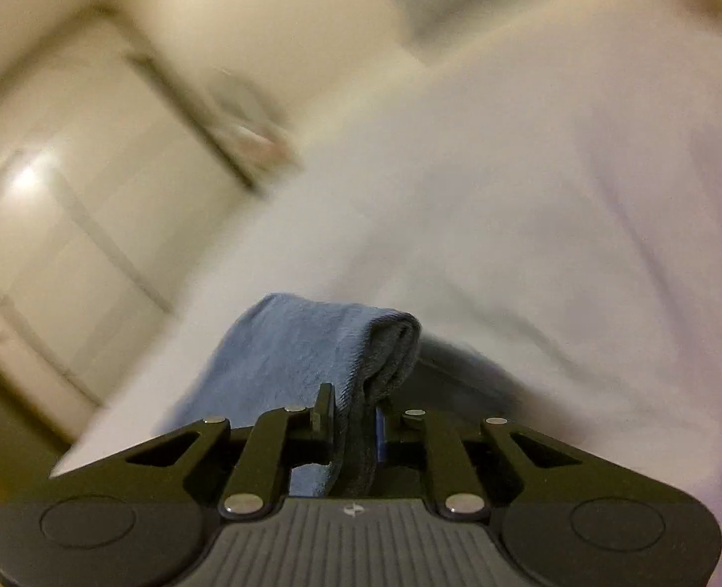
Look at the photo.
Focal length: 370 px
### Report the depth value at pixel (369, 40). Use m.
Somewhere near 1.094 meters.

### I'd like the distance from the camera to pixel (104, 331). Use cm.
Roughly 211.5 centimeters from the viewpoint.

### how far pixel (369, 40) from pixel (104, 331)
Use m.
My estimate is 2.341 meters.

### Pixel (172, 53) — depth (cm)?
190.6 centimeters from the camera.

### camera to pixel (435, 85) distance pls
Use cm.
Pixel (435, 85) sits about 73.5 centimeters away.

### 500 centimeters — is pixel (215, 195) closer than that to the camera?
Yes.

